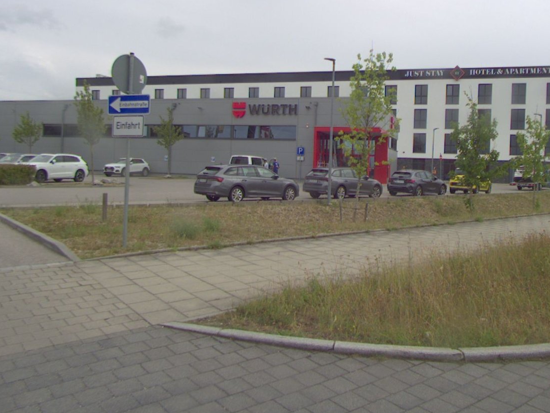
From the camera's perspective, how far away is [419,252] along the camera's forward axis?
7445mm

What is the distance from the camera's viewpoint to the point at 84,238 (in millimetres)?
8405

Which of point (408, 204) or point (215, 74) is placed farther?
point (215, 74)

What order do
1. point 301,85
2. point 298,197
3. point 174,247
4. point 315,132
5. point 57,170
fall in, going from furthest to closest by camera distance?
point 301,85 → point 315,132 → point 57,170 → point 298,197 → point 174,247

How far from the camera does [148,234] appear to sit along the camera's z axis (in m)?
8.89

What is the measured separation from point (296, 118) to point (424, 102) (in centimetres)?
3118

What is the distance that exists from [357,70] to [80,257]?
1128 cm

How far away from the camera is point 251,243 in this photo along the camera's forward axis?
840cm

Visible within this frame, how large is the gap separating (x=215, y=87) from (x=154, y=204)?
61.6 meters

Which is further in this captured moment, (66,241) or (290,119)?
(290,119)

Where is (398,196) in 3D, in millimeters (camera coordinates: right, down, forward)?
(6228, -459, 24733)

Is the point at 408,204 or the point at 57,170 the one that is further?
the point at 57,170

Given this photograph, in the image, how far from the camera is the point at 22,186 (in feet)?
82.7

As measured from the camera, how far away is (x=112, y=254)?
717cm

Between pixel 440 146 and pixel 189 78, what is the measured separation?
39283 mm

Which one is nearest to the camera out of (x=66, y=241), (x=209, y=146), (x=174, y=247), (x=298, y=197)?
(x=174, y=247)

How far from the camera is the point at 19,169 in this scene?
27.3 meters

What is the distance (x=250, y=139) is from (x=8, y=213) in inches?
1176

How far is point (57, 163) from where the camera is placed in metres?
30.4

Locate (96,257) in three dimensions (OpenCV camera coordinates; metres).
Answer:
(-2.43, 0.66, 7.03)

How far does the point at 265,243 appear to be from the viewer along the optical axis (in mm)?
8461

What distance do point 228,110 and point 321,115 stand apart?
324 inches

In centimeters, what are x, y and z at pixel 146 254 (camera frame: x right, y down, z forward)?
(-183, 65, 729)
